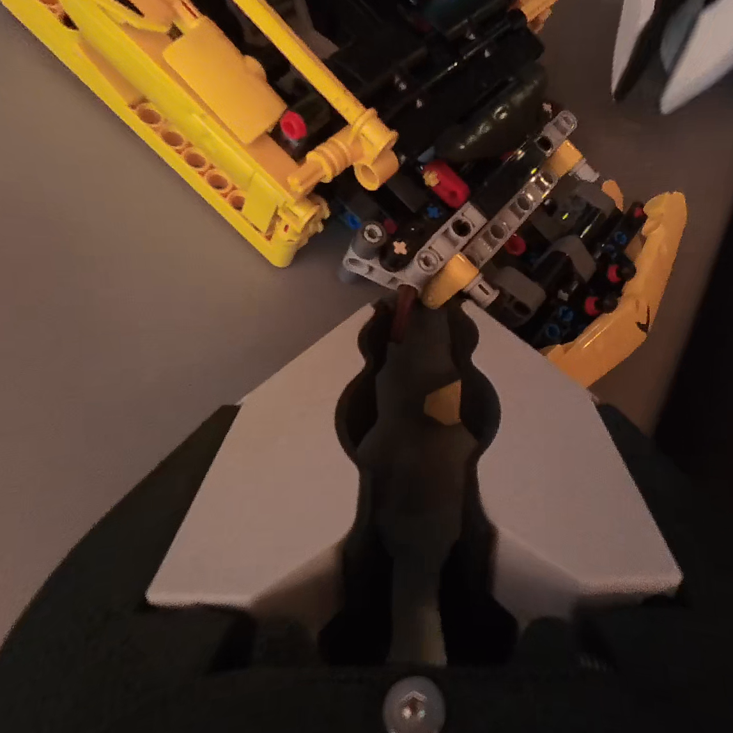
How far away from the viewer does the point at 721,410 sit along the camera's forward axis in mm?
163

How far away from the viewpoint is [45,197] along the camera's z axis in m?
0.14

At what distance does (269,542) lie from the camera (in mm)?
73

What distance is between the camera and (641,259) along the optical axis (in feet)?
0.51

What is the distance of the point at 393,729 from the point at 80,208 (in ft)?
0.47

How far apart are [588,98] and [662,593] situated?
21.6 centimetres

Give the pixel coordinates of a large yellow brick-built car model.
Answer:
(185,18)

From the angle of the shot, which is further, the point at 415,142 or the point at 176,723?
the point at 415,142

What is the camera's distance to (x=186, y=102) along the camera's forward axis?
11.5 centimetres

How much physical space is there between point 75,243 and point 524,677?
0.14 metres

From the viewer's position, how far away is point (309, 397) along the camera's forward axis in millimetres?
98

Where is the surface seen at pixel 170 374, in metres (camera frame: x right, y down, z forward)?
(-0.049, 0.001, 0.139)

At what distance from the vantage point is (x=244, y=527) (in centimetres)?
7.5

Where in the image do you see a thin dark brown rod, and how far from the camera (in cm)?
(404,308), 13.9 cm

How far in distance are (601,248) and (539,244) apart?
0.064 ft

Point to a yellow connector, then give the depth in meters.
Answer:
(451, 278), 0.138 meters

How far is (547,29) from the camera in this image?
213 mm

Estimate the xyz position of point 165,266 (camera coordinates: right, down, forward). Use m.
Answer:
(-0.052, -0.028, 0.146)
